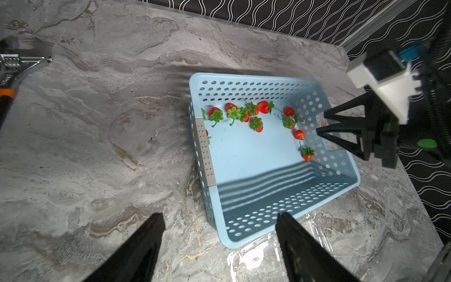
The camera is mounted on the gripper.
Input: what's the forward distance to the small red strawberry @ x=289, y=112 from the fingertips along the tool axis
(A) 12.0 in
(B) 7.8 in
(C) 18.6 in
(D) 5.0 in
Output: (A)
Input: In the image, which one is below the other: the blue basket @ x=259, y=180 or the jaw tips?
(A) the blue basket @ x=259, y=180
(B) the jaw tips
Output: (B)
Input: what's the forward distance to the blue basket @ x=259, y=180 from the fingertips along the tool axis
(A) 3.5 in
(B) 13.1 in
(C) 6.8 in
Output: (C)
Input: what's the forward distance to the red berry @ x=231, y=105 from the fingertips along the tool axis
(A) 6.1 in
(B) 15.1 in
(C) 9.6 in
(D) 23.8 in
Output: (C)
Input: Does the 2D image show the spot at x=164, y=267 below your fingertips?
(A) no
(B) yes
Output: (B)
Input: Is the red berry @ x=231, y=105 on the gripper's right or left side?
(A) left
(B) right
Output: (B)
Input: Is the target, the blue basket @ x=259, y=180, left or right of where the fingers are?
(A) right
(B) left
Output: (A)
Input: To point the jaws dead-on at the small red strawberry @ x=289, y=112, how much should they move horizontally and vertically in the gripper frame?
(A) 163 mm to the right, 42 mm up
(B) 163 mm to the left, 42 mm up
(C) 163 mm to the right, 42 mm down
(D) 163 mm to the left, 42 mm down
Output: (C)
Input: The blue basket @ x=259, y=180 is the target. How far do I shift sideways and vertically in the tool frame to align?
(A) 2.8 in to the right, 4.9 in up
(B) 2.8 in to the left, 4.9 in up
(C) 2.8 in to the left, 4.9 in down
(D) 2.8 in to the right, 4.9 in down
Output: (D)
